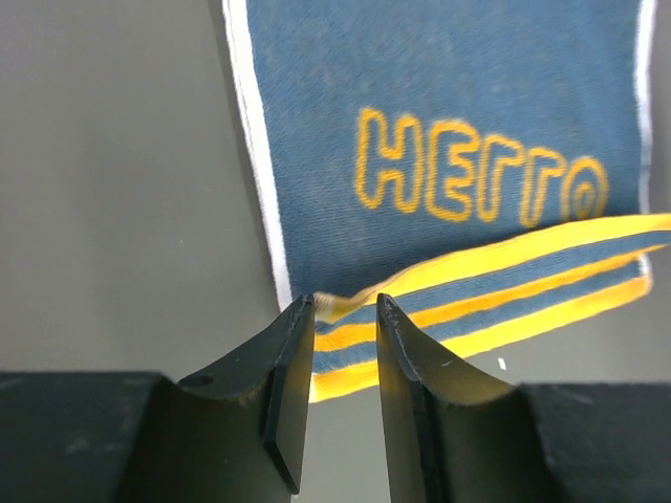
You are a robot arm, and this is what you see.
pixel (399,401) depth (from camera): 3.2 in
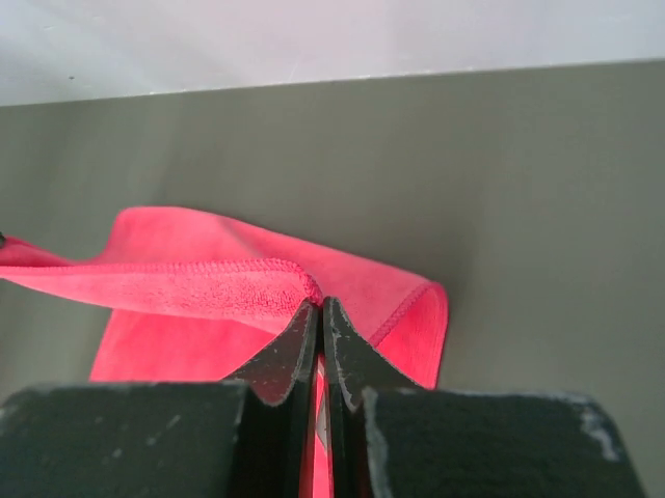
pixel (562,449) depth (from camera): 1.2 in
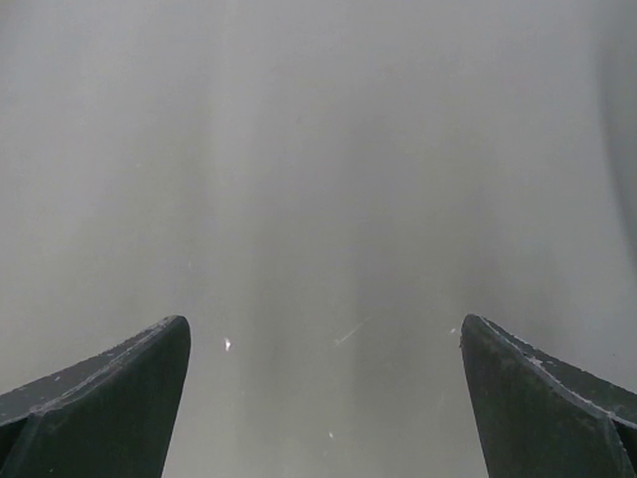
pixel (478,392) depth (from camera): 5.2 in
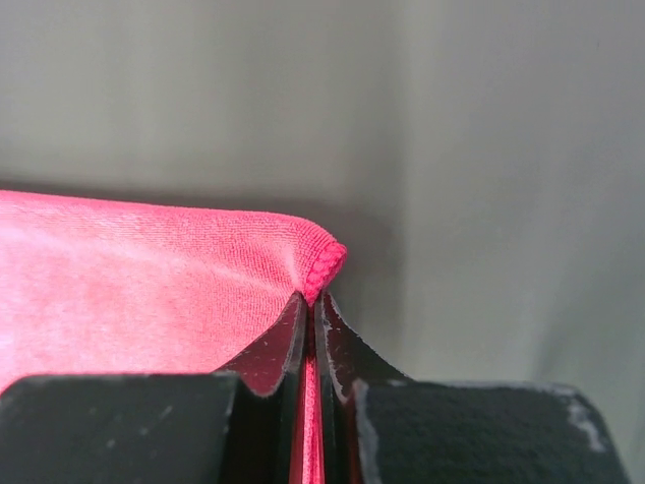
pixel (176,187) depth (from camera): 6.4 in
